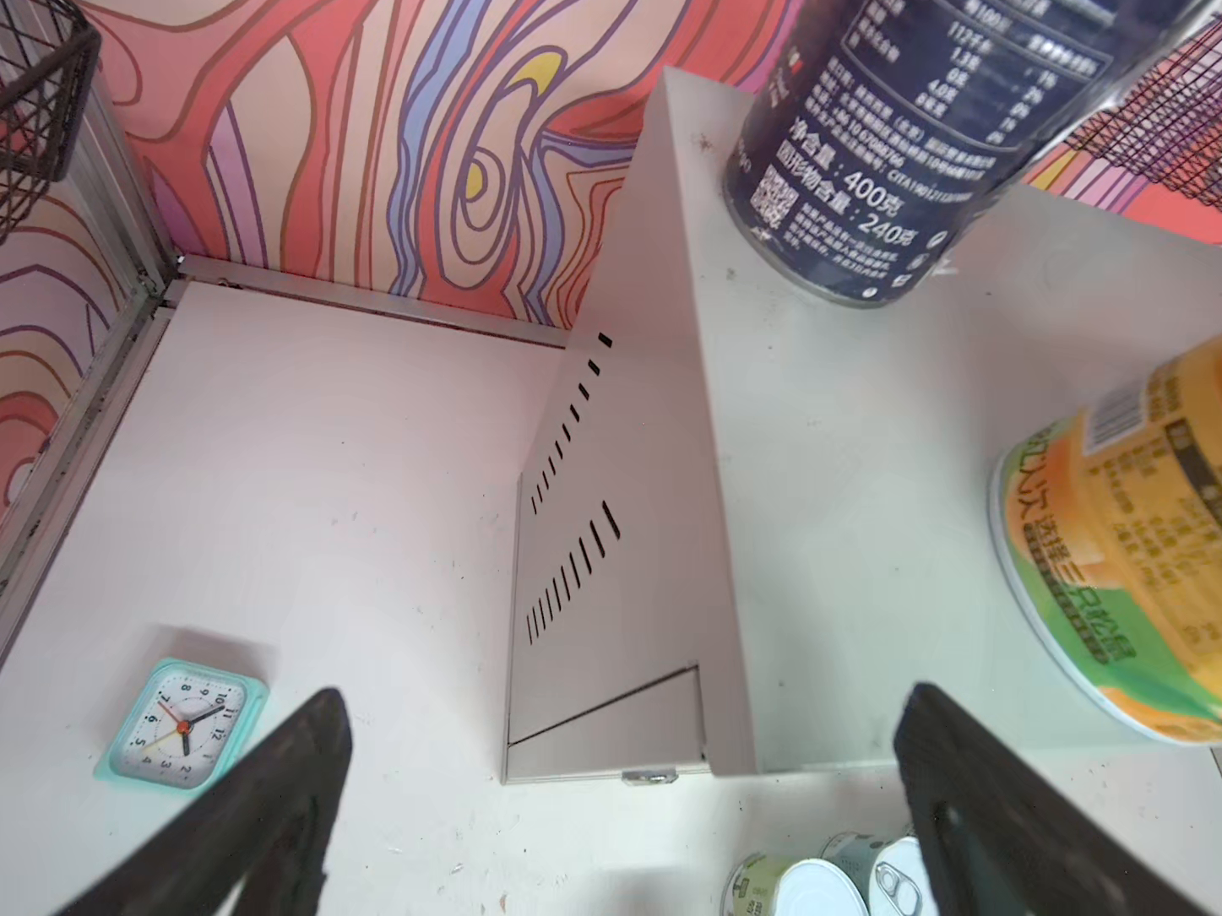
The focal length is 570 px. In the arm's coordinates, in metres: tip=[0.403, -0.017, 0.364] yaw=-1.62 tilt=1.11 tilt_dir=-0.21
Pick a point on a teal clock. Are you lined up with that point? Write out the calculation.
Teal clock: pixel (198, 707)
Going straight down, the gripper lands at: (447, 806)
Gap right in the image ≈ -0.151 m
Gap up in the image ≈ 0.045 m
Image right, in the arm's axes = (cos(yaw), sin(yaw)) = (cos(-1.62), sin(-1.62)) = (-0.049, -0.999)
Image up, in the arm's axes = (-sin(yaw), cos(yaw)) = (0.999, -0.049)
Move = gap right · image right + gap up · image up = -0.151 · (-0.049, -0.999) + 0.045 · (0.999, -0.049) = (0.052, 0.149) m
Goal = tip + move = (0.403, -0.017) + (0.052, 0.149) = (0.455, 0.132) m
Distance to move = √(0.052² + 0.149²) = 0.158 m
Lined up (within 0.02 m)? 0.158 ≥ 0.02, so no
